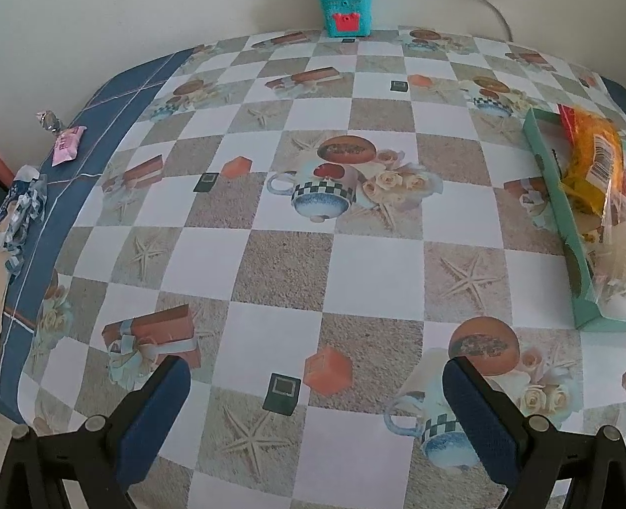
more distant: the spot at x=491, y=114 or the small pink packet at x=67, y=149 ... the small pink packet at x=67, y=149
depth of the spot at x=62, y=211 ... 31.1 centimetres
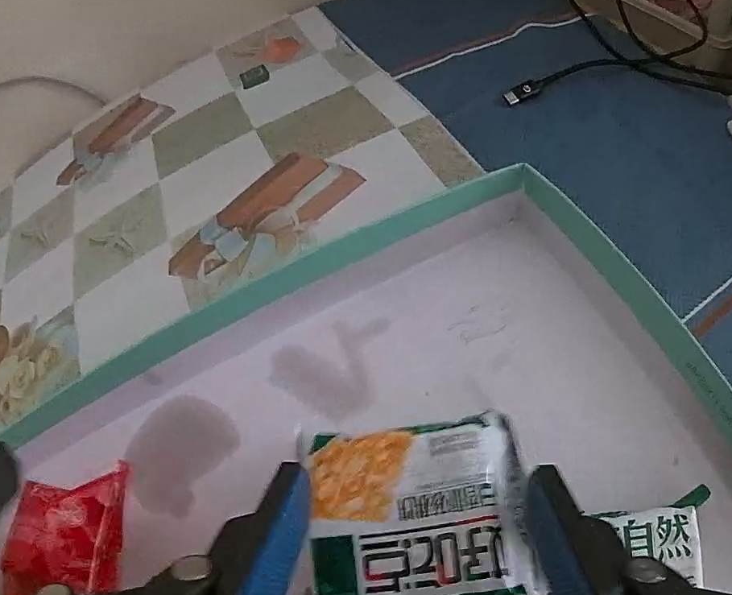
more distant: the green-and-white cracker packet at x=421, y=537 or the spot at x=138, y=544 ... the spot at x=138, y=544
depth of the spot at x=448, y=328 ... 18.8 centimetres
